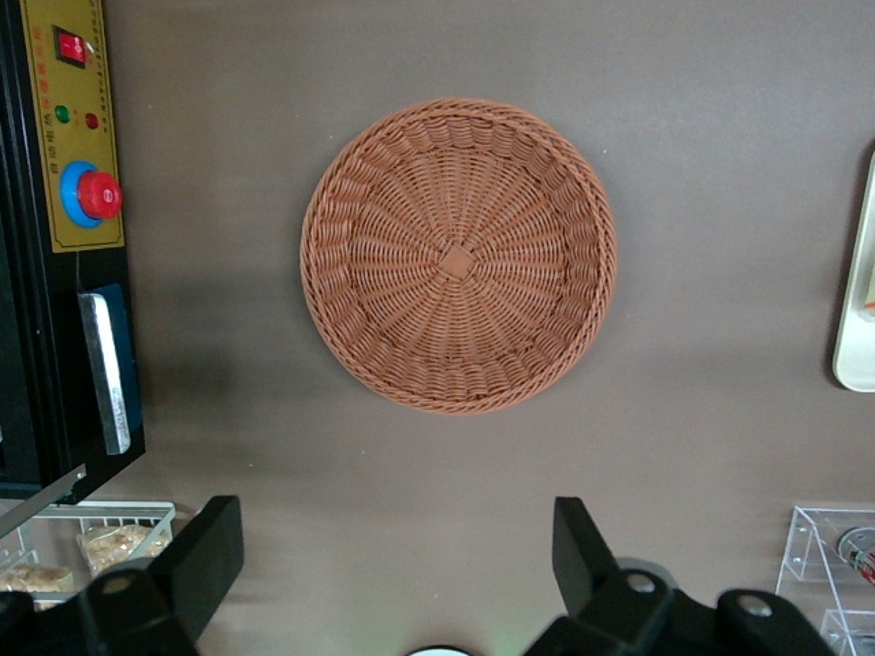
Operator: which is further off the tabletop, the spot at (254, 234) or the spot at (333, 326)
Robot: the spot at (333, 326)
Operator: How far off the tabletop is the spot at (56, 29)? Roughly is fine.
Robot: 7 cm
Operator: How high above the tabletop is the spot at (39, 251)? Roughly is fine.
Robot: 13 cm
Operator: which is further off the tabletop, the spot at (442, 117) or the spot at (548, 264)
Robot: the spot at (442, 117)
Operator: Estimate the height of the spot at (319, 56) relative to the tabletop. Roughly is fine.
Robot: 0 cm
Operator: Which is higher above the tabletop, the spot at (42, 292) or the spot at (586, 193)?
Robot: the spot at (42, 292)
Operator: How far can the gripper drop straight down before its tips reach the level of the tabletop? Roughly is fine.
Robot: 40 cm
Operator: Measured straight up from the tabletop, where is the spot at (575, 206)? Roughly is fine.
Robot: 4 cm
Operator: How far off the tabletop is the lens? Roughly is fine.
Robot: 55 cm
